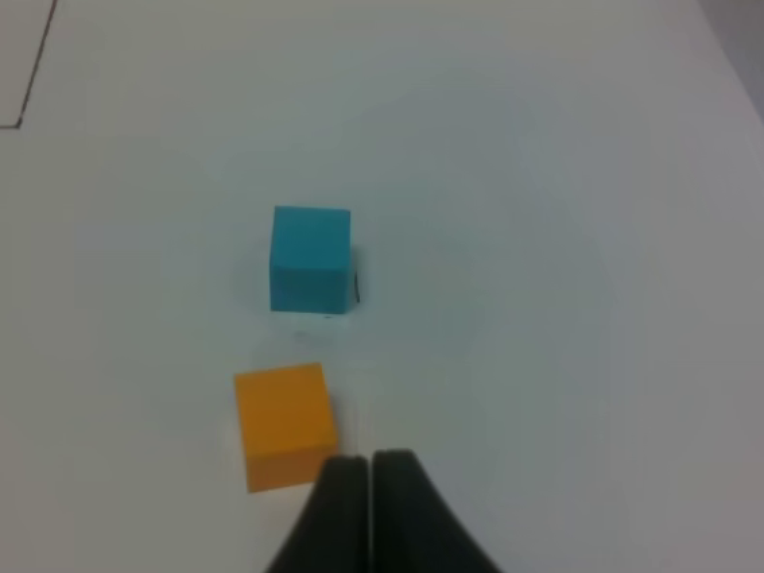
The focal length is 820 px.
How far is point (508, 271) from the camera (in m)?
0.469
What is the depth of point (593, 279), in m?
0.468
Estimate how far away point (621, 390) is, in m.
0.426
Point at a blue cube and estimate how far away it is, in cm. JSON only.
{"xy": [310, 250], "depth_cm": 41.7}
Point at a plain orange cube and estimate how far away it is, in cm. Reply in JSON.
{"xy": [283, 402], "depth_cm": 36.7}
